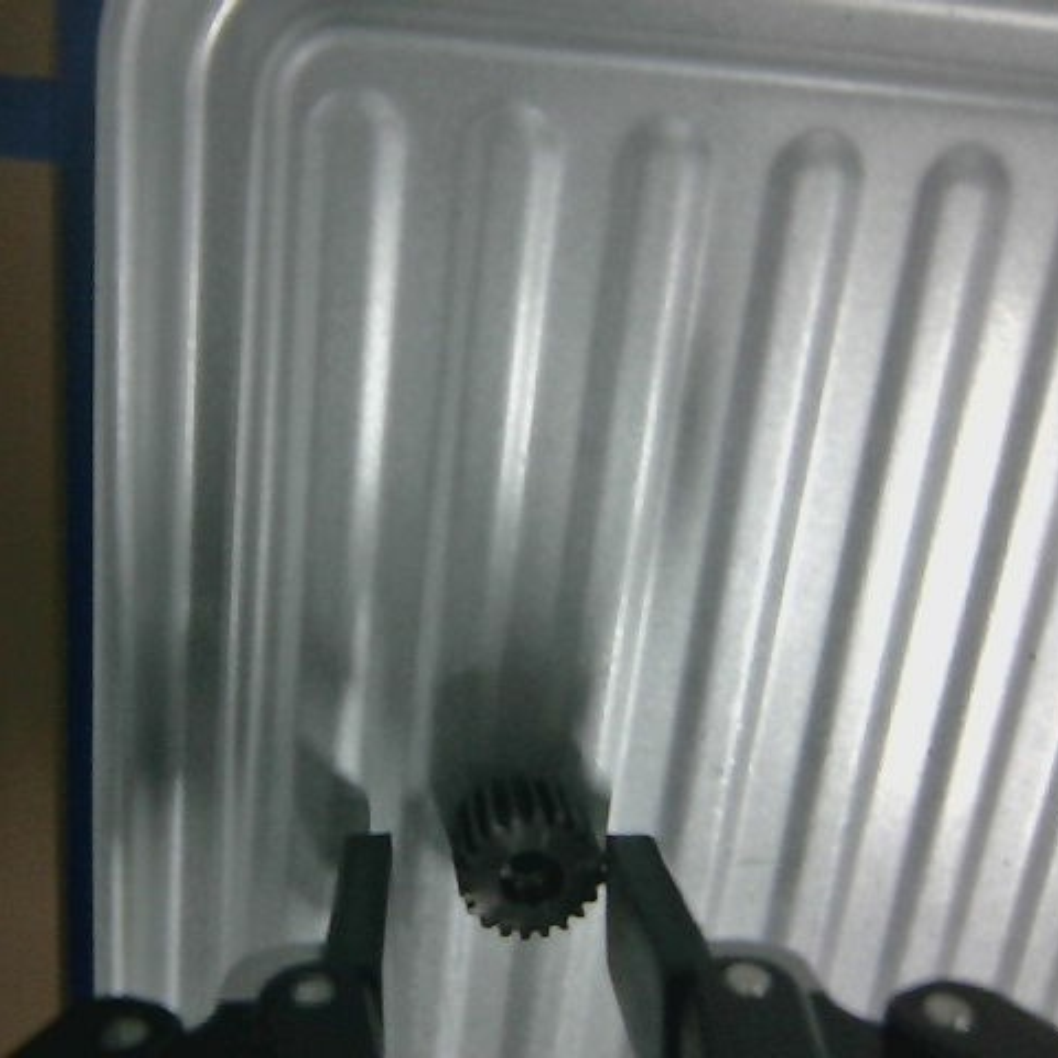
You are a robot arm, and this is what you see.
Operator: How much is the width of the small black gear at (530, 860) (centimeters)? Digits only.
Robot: 2.1
